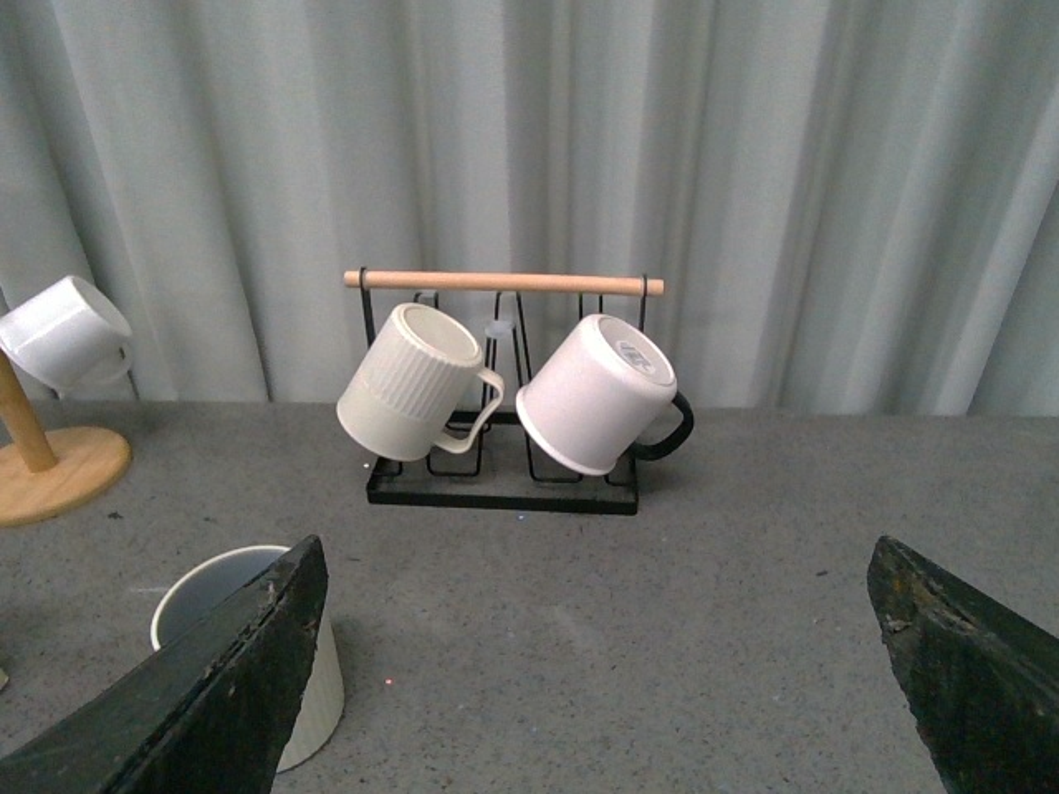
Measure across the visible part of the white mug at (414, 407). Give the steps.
Real span ≈ 11.6 cm
Edges: (384, 457), (464, 327)
Span in pixels = √((464 − 384)² + (457 − 327)²) = 153 px
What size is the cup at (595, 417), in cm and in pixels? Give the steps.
Real span ≈ 11.2 cm
Edges: (554, 459), (660, 353)
Span in pixels = √((660 − 554)² + (459 − 353)²) = 150 px
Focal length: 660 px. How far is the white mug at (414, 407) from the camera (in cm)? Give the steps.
Distance = focal length × real span / span in pixels = 660 × 11.6 / 153 = 50.0 cm
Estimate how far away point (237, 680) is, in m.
0.074
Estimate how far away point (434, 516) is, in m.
0.537
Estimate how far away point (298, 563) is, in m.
0.088
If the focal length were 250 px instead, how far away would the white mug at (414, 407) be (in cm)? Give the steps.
Distance = focal length × real span / span in pixels = 250 × 11.6 / 153 = 19.0 cm
